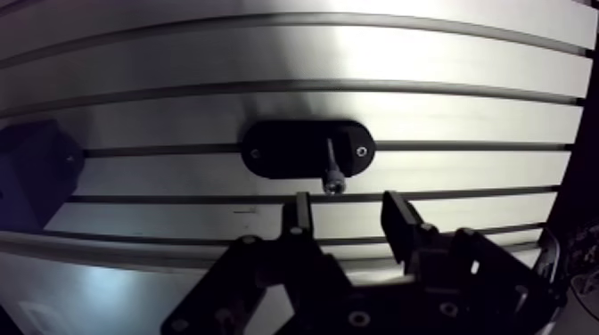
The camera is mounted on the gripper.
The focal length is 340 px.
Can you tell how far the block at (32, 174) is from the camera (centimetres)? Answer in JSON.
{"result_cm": 22.5}
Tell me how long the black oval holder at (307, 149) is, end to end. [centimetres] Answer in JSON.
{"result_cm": 10.5}
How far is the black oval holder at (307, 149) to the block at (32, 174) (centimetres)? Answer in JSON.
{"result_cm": 22.9}
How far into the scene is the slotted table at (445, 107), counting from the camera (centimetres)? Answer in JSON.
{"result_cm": 25.1}
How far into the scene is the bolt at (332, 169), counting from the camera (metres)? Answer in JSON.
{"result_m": 0.232}
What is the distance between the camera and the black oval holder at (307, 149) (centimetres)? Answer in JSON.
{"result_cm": 25.7}
